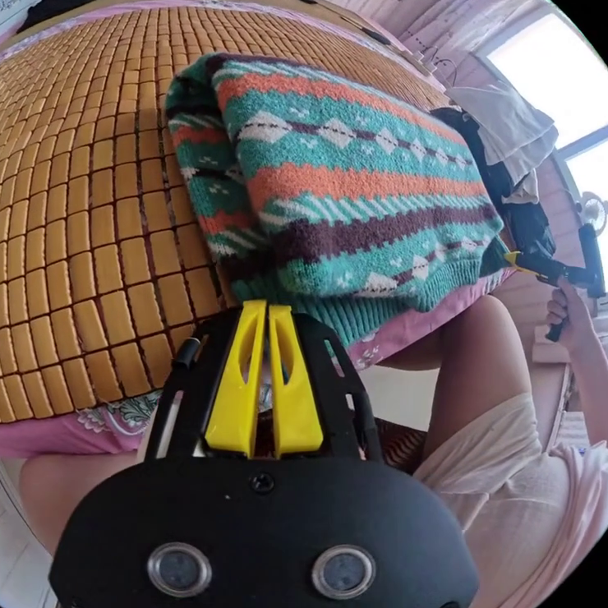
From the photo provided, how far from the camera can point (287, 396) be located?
7.5cm

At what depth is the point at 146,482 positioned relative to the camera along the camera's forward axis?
0.126ft

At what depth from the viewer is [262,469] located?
0.048 metres

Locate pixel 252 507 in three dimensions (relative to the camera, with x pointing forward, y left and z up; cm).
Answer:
(4.0, 1.0, -4.6)

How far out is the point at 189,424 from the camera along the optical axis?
6.0cm

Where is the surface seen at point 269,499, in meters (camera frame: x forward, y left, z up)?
(0.042, 0.006, -0.045)

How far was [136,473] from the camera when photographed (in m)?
0.040

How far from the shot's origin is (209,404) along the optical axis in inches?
2.63

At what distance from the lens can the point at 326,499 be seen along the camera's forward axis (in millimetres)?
43

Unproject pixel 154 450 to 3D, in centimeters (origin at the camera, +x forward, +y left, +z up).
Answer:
(5.0, 4.2, -4.3)

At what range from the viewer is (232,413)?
6.6cm

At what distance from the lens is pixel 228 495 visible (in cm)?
4.1
